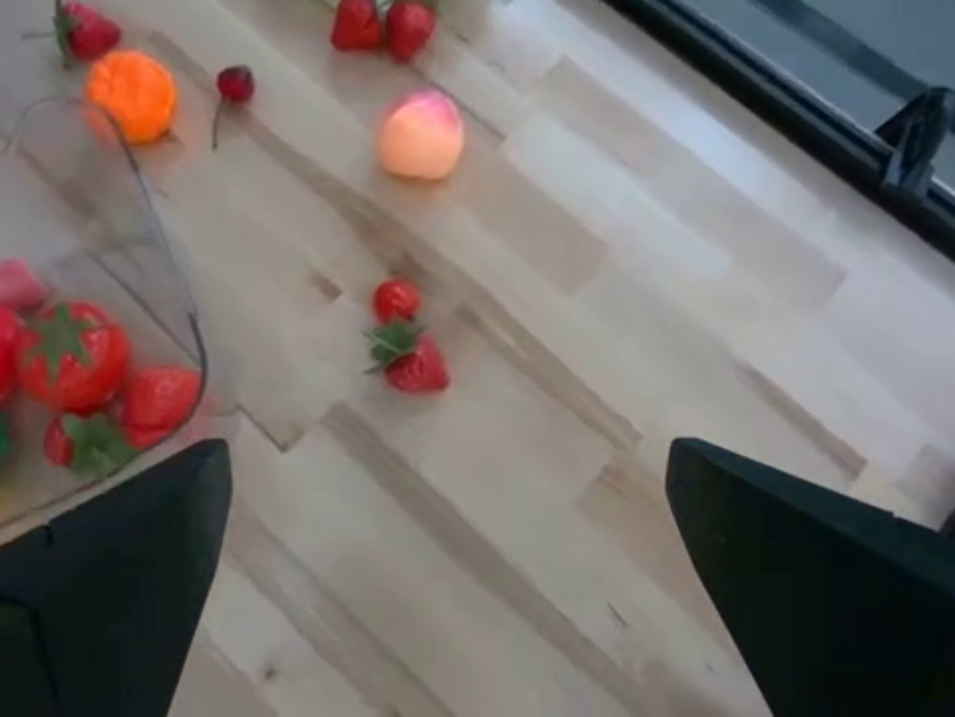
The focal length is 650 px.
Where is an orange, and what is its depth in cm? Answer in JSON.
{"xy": [128, 86], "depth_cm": 37.2}
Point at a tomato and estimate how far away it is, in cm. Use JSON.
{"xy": [72, 347], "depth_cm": 31.2}
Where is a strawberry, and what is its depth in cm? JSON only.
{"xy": [406, 357], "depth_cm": 33.5}
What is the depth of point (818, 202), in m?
0.399
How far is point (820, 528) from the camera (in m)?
0.075
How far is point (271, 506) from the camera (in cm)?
34.1
